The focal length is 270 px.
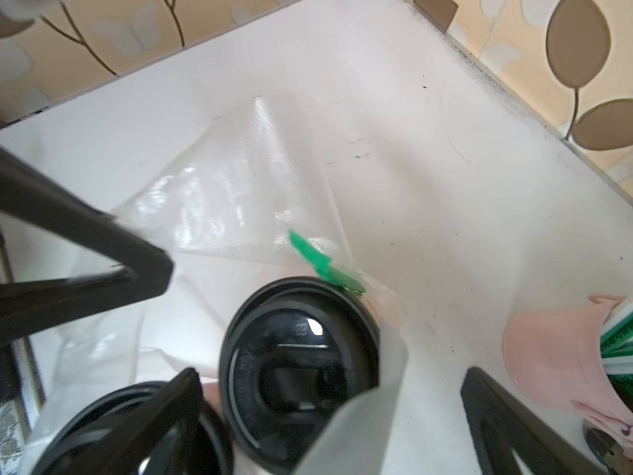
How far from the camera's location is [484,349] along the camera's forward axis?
0.29 metres

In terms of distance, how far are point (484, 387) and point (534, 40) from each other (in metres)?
0.51

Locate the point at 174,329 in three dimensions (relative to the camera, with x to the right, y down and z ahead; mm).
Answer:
(-156, 95, 303)

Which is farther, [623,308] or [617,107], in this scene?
[617,107]

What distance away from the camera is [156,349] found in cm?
29.7

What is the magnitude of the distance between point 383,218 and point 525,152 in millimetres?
239

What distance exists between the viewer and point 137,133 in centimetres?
38.9

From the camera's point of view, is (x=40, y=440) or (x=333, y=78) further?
(x=333, y=78)

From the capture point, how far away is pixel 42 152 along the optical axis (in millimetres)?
380

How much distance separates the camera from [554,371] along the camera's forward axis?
0.23 meters

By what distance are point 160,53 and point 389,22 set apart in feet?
1.38

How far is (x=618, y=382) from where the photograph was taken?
0.21 m

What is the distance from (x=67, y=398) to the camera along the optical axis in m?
0.28

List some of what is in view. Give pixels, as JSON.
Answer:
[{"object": "clear plastic carrier bag", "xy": [231, 185]}]

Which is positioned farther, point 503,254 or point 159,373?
point 503,254

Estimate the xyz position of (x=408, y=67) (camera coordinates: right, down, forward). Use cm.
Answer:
(15.3, -26.4, 43.0)

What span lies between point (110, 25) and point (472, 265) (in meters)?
0.64

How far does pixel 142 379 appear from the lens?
0.29m
